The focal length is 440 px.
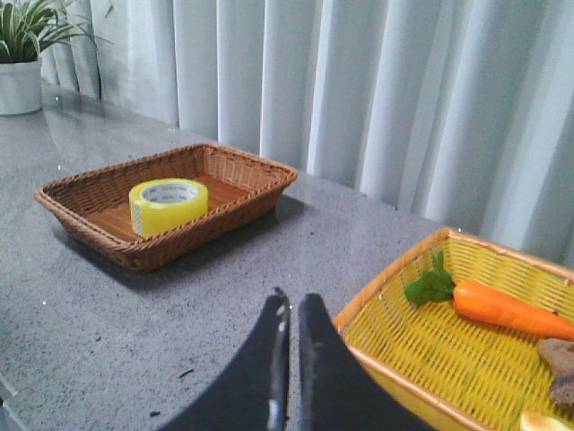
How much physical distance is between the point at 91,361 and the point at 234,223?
0.900ft

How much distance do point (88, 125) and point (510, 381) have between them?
3.482 ft

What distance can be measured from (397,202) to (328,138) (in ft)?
0.609

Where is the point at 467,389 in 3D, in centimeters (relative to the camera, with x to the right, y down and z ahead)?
(16.7, 17.3, 41.9)

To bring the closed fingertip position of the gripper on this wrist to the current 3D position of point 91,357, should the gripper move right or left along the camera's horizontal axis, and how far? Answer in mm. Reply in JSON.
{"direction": "left", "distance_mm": 197}

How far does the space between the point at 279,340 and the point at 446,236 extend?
53.4cm

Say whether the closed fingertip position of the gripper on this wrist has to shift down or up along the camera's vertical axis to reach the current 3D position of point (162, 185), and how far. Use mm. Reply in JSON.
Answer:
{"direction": "up", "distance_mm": 63}

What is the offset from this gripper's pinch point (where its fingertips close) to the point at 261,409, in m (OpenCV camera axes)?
(-0.005, -0.001, -0.051)

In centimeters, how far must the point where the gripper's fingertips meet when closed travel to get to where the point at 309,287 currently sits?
45.1

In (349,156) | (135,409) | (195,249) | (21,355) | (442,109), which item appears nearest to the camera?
(135,409)

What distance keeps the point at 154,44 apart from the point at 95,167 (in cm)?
38.2

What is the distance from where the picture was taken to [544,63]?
2.024 feet

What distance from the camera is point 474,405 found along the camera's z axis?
400 millimetres

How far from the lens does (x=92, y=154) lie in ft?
3.055

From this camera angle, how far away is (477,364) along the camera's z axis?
0.448m

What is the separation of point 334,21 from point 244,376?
785 mm

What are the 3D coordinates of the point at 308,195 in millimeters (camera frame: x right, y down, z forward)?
(33, -20, 819)

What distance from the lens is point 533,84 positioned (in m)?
0.639

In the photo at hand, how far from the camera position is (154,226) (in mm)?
604

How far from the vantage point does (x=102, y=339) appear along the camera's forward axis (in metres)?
0.458

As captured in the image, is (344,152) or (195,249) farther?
(344,152)

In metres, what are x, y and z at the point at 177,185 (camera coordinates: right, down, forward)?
(-0.174, -0.032, 0.672)

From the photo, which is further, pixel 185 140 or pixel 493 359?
pixel 185 140

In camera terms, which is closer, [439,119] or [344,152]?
[439,119]

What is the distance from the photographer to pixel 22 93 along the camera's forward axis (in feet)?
3.741

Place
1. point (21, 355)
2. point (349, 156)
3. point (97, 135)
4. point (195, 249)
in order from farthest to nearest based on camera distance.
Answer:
point (97, 135) → point (349, 156) → point (195, 249) → point (21, 355)

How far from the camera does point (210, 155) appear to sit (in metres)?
0.838
